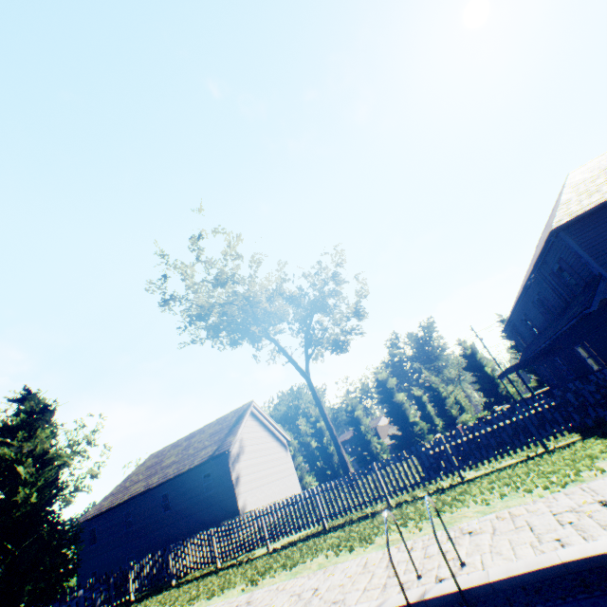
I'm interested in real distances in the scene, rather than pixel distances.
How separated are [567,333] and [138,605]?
2509 centimetres

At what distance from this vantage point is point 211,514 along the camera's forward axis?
24.7 m

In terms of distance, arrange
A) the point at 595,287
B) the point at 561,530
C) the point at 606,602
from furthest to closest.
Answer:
the point at 595,287
the point at 561,530
the point at 606,602

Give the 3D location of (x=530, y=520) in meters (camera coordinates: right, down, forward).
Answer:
(3.62, 3.46, 4.84)

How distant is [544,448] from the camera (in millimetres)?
9227

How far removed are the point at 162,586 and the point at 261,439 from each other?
17.1 m

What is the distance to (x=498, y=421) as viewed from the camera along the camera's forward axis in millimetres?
10023

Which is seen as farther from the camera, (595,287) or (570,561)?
(595,287)

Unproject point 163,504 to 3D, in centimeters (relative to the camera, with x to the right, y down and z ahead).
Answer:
(-1249, 1791, 2709)

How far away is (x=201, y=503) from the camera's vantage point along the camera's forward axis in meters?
25.4

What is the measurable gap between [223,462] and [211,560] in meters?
13.2

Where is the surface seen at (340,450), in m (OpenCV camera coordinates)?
(2.65, 10.45, 21.50)

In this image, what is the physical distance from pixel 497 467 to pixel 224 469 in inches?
867

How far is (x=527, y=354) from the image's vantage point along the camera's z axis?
24.0m

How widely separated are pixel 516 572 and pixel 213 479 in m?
26.8

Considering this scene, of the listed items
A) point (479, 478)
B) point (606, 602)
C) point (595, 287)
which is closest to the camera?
point (606, 602)

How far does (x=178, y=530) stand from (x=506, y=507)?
2870 cm

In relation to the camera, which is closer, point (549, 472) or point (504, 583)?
point (504, 583)

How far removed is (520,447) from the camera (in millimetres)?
9562

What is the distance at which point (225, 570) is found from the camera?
11.4 metres

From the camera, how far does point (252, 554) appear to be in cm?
1228

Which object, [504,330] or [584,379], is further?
[504,330]

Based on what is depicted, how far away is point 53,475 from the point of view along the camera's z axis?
16.6m
